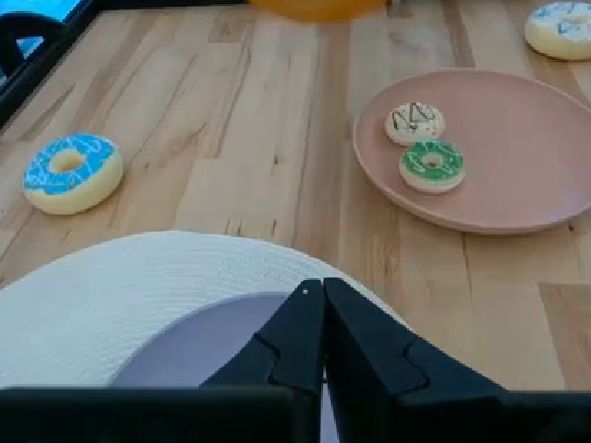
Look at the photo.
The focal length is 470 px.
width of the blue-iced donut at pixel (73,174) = 0.079 m
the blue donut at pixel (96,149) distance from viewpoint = 0.395 m
